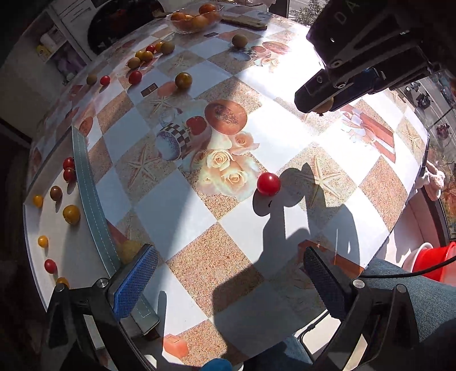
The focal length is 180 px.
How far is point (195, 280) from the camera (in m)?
0.142
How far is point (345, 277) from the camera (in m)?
0.067
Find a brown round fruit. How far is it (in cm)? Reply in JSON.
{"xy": [184, 80], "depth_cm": 17.9}
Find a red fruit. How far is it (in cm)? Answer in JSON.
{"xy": [268, 184], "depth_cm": 13.8}
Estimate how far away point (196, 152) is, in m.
0.170
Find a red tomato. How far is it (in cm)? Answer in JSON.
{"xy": [135, 78], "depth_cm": 20.2}
